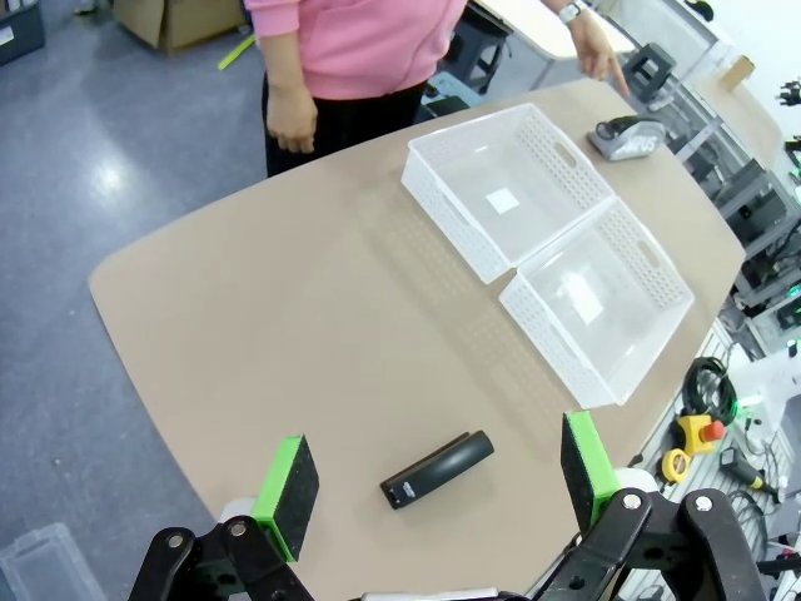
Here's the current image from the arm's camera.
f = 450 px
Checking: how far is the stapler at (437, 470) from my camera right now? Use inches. Maybe 17.1 in.
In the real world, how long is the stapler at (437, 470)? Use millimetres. About 122 mm, I think.
